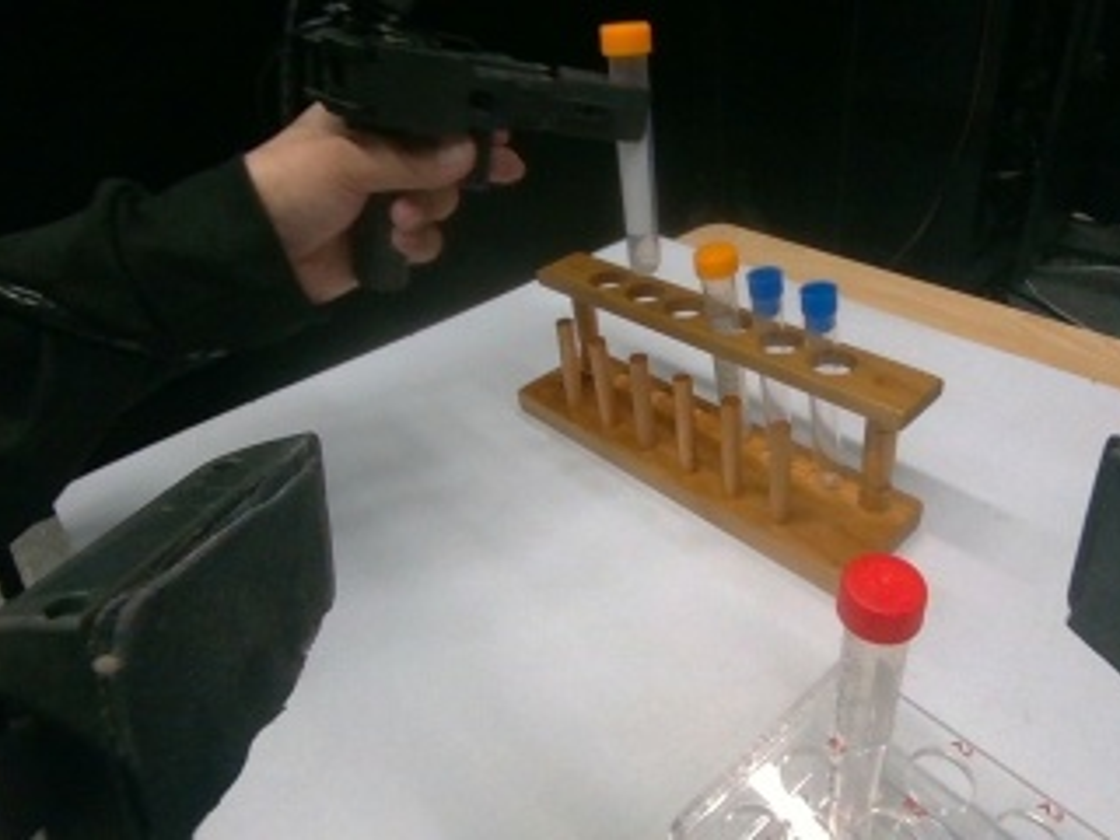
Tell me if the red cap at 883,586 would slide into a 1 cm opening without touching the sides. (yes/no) no
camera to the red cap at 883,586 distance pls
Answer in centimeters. ~18.5 cm
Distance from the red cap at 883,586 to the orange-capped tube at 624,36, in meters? ~0.254 m
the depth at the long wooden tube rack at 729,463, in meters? ~0.369 m
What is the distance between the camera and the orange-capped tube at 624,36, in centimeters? ~32.3 cm
